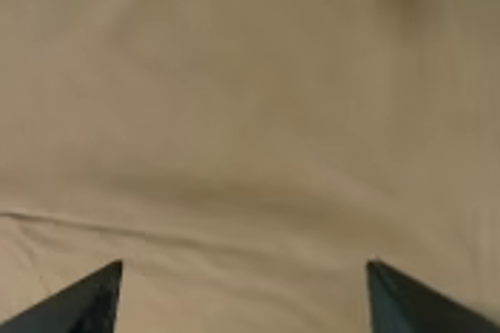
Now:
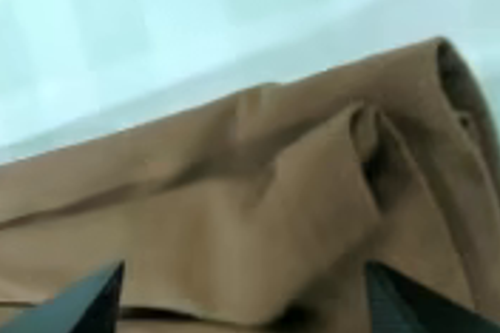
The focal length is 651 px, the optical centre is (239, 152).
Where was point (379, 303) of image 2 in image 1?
on the gripper
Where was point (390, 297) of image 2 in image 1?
on the gripper
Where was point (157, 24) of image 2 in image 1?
out of view
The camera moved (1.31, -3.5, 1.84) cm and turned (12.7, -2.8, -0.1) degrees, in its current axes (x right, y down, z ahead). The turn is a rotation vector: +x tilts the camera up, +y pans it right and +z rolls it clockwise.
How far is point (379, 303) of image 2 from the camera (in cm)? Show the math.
Same point in image 1: it moves with the camera, so can't triangulate
Estimated depth ~ 18.3 cm
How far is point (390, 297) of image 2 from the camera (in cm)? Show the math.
Same point in image 1: it moves with the camera, so can't triangulate
Estimated depth ~ 17.2 cm
